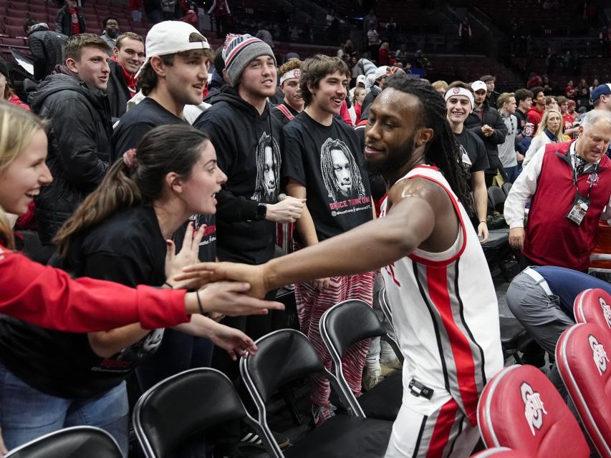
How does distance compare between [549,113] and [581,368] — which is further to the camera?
[549,113]

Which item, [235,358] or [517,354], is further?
[517,354]

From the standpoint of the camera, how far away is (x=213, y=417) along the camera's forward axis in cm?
215

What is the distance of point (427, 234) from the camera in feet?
5.32

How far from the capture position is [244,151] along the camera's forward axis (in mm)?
2932

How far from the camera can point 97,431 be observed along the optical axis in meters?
1.70

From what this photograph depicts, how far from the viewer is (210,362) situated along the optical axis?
2.84 m

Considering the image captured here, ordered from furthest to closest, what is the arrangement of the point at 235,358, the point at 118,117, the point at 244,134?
1. the point at 118,117
2. the point at 244,134
3. the point at 235,358

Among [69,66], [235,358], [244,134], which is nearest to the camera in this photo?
[235,358]

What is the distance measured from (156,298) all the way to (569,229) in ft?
10.2

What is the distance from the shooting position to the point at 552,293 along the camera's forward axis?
322 centimetres

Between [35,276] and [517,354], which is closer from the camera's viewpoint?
[35,276]

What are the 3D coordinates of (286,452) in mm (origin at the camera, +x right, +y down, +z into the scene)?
(-73, 871, 2370)

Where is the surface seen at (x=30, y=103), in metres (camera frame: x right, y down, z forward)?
(-1.55, -0.71, 3.40)

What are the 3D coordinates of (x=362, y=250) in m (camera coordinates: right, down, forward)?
(0.14, 0.05, 1.53)

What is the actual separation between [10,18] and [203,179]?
10.1 meters

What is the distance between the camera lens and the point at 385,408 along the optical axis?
2727mm

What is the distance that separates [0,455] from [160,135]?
105 centimetres

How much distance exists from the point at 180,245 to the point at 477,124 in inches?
193

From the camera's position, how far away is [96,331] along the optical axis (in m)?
1.54

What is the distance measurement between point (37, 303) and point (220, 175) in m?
0.85

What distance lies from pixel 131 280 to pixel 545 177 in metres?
3.07

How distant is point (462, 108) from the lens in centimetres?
463
